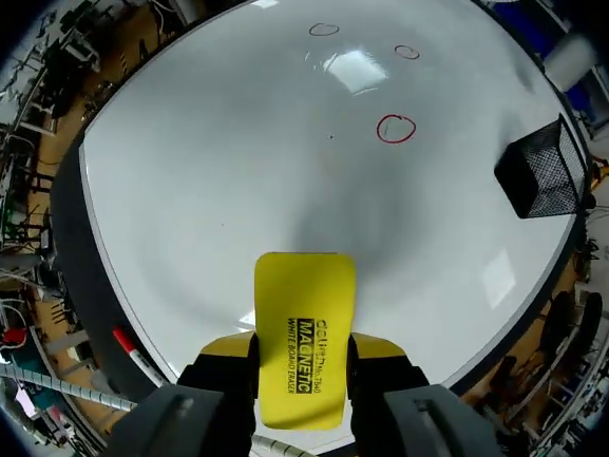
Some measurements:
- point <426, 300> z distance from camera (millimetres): 172
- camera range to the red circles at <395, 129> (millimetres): 180
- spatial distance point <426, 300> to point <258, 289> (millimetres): 157
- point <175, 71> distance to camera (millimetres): 200
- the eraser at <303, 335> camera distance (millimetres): 90
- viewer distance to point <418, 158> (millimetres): 178
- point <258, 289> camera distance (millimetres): 95
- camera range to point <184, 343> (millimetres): 183
